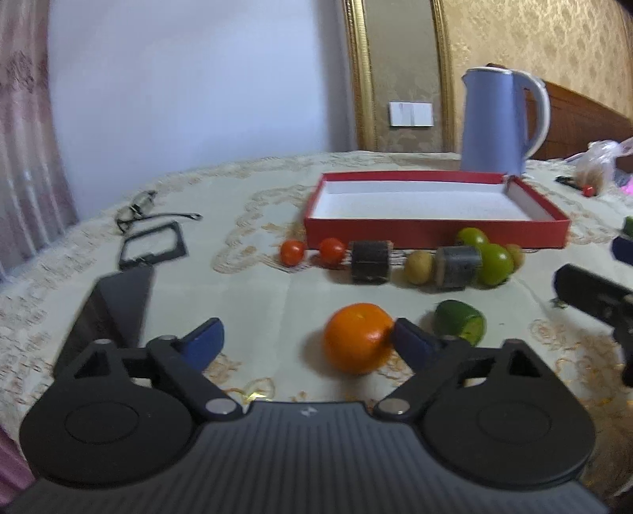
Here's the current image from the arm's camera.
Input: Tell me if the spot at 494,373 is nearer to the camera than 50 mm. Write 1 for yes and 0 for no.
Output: 0
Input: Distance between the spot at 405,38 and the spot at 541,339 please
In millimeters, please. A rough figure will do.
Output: 1076
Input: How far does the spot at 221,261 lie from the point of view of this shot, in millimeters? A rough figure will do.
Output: 300
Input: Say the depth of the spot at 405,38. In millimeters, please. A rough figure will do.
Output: 820
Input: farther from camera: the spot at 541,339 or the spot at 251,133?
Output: spot at 251,133
